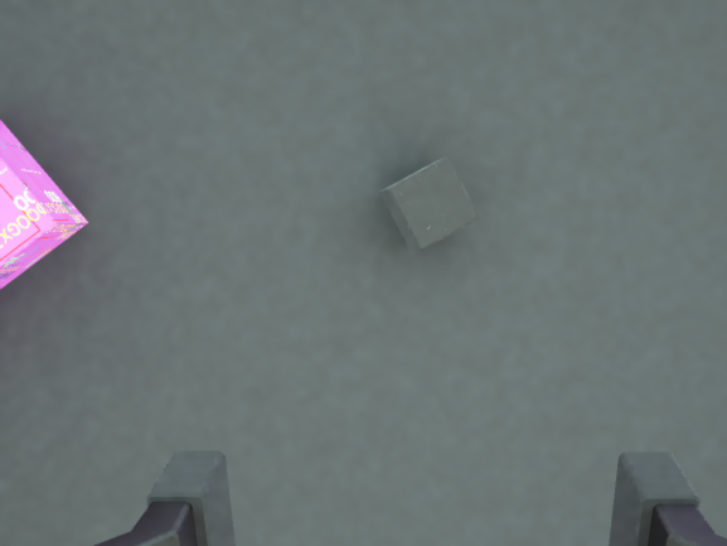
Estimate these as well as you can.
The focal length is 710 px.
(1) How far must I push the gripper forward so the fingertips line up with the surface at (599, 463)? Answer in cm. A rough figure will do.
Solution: 27 centimetres
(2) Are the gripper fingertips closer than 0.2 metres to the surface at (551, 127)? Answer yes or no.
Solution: no
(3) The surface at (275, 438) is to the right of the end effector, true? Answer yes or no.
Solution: no
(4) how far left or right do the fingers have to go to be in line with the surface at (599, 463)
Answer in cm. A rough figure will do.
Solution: 12 centimetres right
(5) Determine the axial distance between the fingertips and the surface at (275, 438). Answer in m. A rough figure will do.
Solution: 0.24 metres
